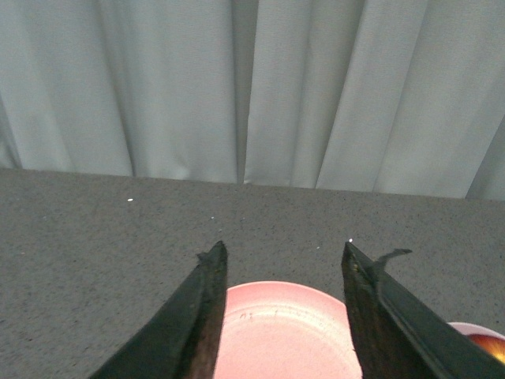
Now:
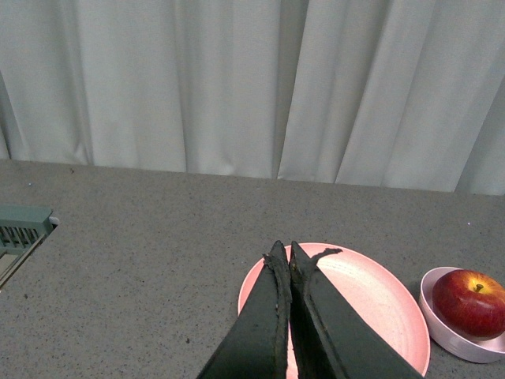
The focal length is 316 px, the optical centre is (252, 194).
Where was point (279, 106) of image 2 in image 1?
[240, 92]
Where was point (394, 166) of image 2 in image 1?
[390, 168]
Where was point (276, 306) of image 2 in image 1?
on the gripper
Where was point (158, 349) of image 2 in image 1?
out of view
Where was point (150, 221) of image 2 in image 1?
[67, 245]
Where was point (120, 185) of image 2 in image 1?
[44, 194]
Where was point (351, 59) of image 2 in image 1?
[330, 28]
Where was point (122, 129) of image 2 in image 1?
[47, 124]
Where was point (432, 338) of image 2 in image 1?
out of view
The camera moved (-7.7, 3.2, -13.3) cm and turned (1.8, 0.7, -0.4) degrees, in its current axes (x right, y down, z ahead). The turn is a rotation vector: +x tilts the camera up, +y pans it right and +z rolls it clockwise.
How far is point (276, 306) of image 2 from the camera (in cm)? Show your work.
In image 1: it moves with the camera, so can't triangulate
Depth ≈ 7.1 cm
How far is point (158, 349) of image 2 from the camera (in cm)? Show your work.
In image 1: out of view, so can't triangulate
Depth ≈ 35.7 cm
